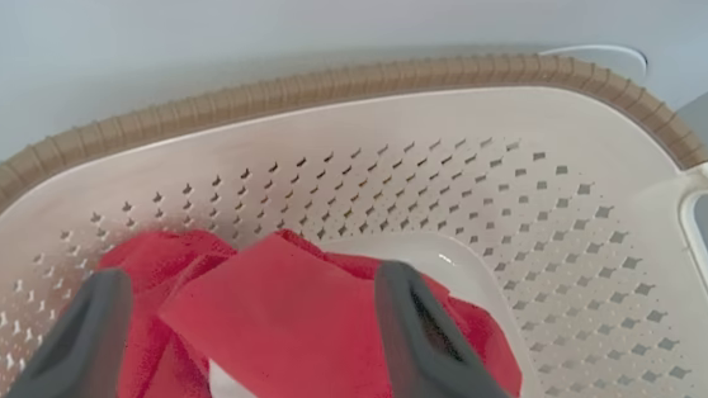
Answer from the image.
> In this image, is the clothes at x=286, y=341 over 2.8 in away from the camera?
Yes.
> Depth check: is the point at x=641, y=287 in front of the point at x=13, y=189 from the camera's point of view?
No.
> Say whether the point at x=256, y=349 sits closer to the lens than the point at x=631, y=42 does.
Yes.
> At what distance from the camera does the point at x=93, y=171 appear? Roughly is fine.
The estimated depth of the point at x=93, y=171 from the camera is 7 in.
